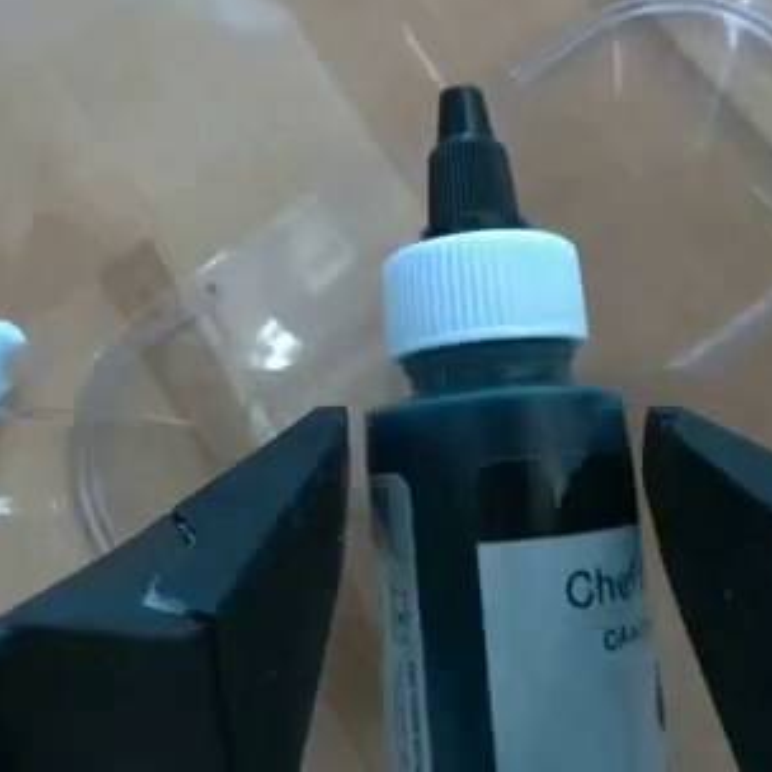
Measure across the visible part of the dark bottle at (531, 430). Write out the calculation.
Physical size ~ 2.9 cm
Opposite edges: (370, 441), (623, 424)
Apparent size = sqrt((623 - 370)**2 + (441 - 424)**2) = 254 px
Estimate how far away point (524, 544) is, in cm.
8.7
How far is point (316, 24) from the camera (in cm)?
14.8
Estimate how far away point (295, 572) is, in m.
0.08
